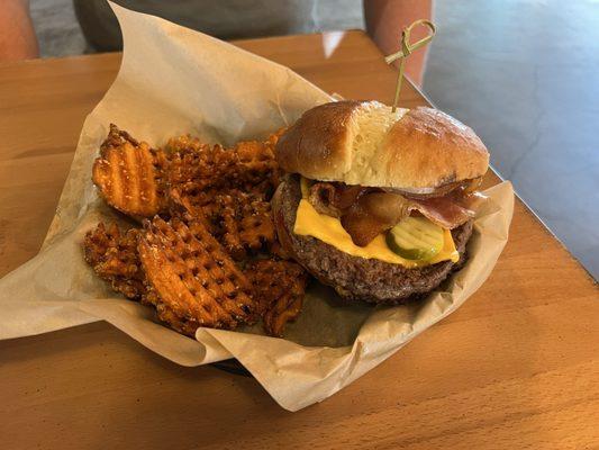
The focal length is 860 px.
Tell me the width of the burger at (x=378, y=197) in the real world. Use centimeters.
I'd say 11.1 centimeters.

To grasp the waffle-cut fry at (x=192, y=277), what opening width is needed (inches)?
Something like 1.8 inches.

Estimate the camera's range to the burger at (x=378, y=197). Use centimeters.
46.4 centimeters from the camera.

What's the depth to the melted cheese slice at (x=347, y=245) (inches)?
18.0 inches, roughly.

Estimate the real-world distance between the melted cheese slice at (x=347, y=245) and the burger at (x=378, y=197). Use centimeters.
The distance is about 3.1 centimeters.

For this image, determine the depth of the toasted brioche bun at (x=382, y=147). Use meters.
Around 0.453 meters.

